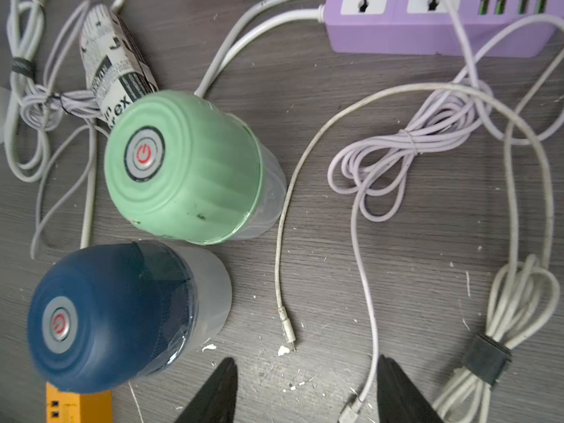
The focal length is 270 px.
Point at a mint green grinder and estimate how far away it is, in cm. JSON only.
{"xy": [195, 178], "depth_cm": 13.5}
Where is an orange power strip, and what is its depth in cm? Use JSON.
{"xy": [79, 414], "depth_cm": 25.3}
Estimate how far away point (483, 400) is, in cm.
17.0
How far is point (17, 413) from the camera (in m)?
0.331
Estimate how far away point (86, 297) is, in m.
0.146
